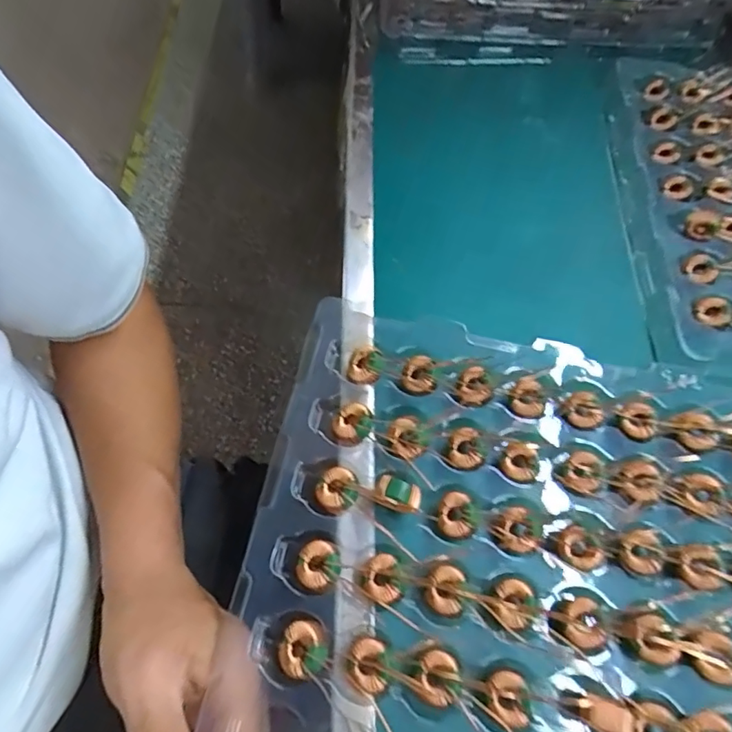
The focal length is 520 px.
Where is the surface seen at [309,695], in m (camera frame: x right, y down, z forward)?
(-0.024, 0.143, 0.224)

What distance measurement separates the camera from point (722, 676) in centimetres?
23.5

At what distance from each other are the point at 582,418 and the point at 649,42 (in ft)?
1.25

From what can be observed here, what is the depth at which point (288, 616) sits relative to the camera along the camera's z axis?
24.1cm

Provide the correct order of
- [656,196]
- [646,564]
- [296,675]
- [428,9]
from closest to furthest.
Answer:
[296,675]
[646,564]
[656,196]
[428,9]

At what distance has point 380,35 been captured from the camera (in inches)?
18.14

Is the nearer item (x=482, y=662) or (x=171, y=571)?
(x=482, y=662)

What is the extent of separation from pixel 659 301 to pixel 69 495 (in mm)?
389

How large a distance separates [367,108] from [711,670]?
421 mm

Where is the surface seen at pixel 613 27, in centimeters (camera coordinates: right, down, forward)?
(22.1, -30.3, 46.2)

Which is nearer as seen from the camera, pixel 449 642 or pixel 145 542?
pixel 449 642

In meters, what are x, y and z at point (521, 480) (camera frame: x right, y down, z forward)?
(0.082, 0.061, 0.274)

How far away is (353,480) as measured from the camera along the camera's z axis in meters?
0.27

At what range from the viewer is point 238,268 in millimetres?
1221

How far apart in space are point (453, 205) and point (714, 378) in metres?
0.43

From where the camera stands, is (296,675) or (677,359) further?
(677,359)

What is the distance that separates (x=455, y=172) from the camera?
2.086 feet

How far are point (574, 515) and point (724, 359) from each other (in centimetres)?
14.5

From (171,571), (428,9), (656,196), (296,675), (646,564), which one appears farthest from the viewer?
(428,9)

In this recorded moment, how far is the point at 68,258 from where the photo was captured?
303 mm

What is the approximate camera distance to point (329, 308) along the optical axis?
0.31m

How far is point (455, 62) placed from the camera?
1.532 ft

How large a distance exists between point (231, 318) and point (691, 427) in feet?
3.27
